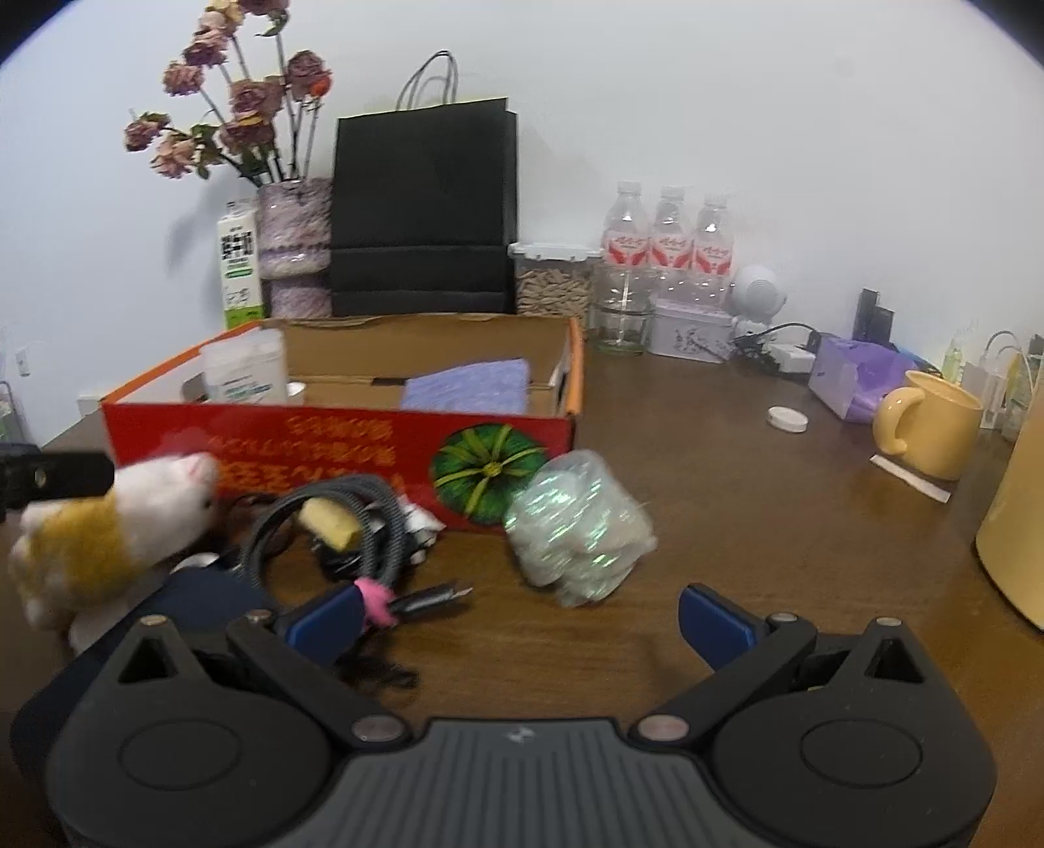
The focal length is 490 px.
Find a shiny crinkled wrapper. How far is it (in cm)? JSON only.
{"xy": [578, 534], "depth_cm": 19.0}
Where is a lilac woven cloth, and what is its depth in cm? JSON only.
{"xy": [483, 387], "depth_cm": 34.2}
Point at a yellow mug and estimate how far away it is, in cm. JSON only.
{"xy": [926, 422], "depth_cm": 32.5}
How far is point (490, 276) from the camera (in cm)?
58.7
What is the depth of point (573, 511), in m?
0.194
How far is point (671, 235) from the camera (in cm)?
59.8
